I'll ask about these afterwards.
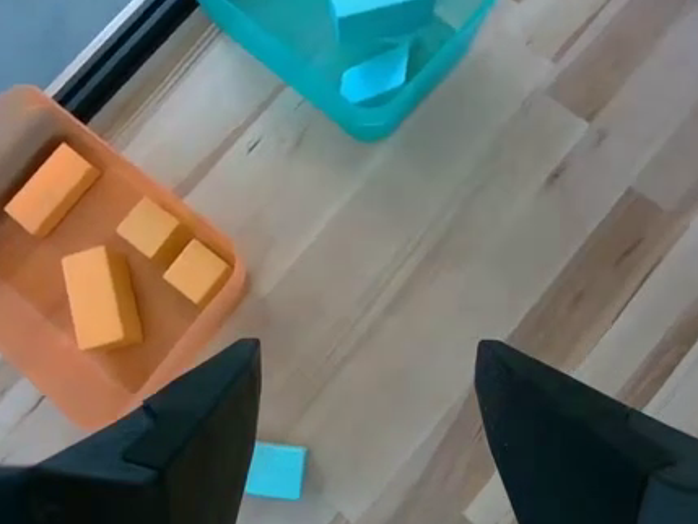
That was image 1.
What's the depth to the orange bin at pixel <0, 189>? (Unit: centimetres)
approximately 34.2 centimetres
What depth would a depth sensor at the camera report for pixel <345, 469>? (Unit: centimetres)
approximately 31.7 centimetres
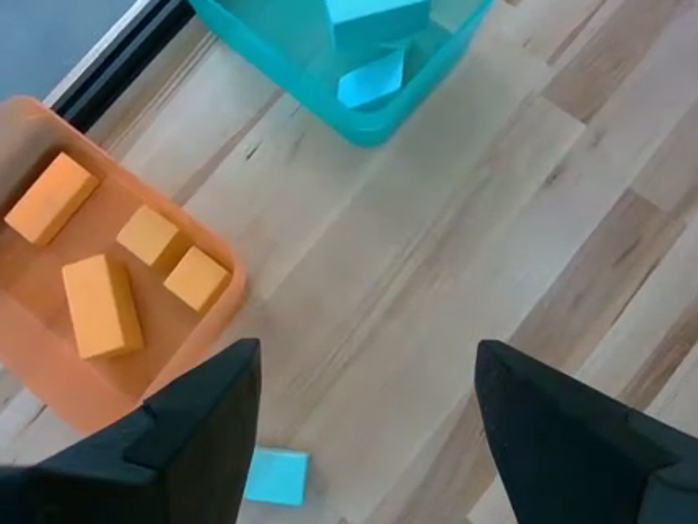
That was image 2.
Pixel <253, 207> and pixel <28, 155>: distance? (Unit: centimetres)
approximately 15.2 centimetres
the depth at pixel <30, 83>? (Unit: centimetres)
approximately 132.2 centimetres
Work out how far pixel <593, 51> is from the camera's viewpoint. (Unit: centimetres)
approximately 36.7 centimetres
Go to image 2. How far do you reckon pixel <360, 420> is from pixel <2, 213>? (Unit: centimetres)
approximately 27.8 centimetres
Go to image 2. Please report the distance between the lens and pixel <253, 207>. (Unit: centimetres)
approximately 35.5 centimetres
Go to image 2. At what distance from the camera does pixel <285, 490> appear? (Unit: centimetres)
approximately 30.4 centimetres
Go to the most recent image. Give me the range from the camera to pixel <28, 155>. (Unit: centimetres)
approximately 34.1 centimetres
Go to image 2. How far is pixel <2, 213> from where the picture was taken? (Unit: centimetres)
approximately 35.0 centimetres
